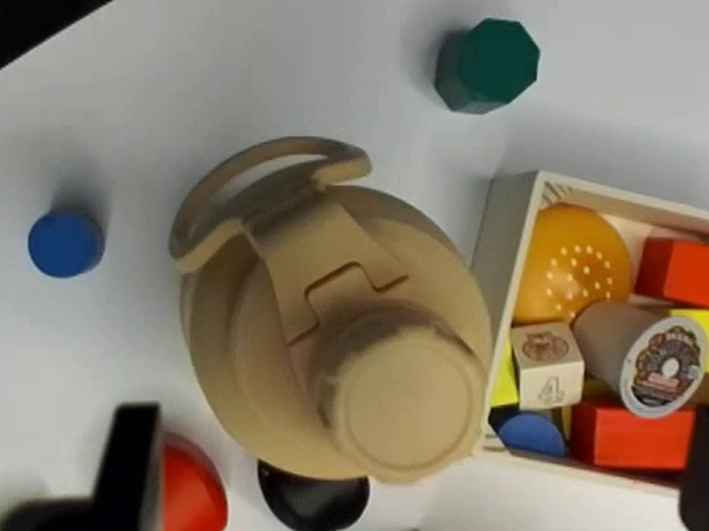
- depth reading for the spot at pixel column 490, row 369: 26.5 centimetres
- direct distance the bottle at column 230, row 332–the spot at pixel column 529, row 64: 26.0 centimetres
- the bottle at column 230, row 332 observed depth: 26.3 centimetres
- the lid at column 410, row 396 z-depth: 23.2 centimetres
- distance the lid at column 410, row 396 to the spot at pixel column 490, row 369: 4.0 centimetres
